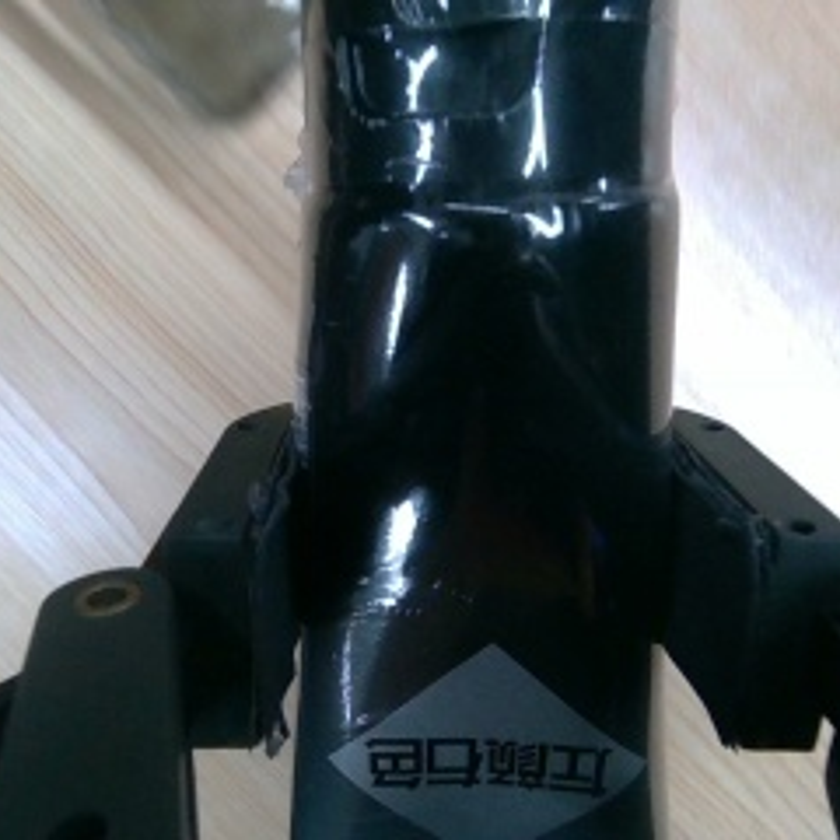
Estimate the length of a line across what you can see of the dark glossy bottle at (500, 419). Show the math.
Real size ≈ 3.5 cm
Opposite edges: (298, 416), (662, 423)
Size in pixels = √((662 − 298)² + (423 − 416)²) = 364 px
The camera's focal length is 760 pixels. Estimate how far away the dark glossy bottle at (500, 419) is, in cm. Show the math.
Distance from the camera = focal length × real size / size in pixels = 760 × 3.5 / 364 = 7.3 cm
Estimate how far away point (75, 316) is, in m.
0.194
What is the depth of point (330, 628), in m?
0.076
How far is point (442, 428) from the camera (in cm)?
6.8
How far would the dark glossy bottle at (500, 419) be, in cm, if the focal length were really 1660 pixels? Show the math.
Distance from the camera = focal length × real size / size in pixels = 1660 × 3.5 / 364 = 16.0 cm
